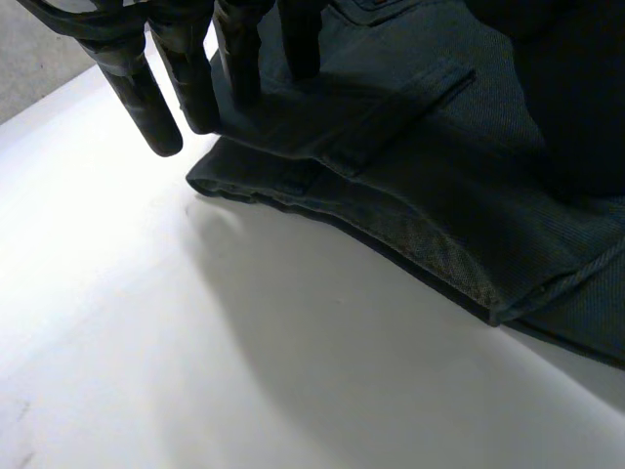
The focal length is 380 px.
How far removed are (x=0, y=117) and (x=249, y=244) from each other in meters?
0.495

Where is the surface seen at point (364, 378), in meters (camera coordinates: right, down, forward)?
(0.033, 0.090, 0.244)

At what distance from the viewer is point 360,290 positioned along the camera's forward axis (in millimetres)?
278

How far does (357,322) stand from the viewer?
26.5cm

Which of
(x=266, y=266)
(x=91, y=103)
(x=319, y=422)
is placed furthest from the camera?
(x=91, y=103)

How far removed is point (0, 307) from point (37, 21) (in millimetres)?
422

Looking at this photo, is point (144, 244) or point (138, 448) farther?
point (144, 244)

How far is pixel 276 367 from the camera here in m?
0.259

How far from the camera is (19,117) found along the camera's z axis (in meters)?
0.538

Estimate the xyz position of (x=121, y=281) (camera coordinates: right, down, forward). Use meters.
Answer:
(-0.163, 0.038, 0.325)

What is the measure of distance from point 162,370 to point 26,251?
21.1 centimetres

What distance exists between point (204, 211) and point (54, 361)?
0.546ft

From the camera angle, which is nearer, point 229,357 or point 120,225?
point 229,357

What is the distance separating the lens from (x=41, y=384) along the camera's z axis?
283mm

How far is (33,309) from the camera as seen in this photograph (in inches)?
12.81

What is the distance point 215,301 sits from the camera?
11.68 inches

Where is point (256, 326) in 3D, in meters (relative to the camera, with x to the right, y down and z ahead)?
(-0.041, 0.065, 0.278)

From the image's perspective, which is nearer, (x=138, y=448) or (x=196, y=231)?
(x=138, y=448)

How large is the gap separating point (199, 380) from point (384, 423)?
0.127 meters

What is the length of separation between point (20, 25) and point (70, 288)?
0.424m

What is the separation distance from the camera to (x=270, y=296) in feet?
0.949

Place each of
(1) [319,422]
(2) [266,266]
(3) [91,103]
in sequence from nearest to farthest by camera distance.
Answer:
(1) [319,422] → (2) [266,266] → (3) [91,103]

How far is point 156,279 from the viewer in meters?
0.319
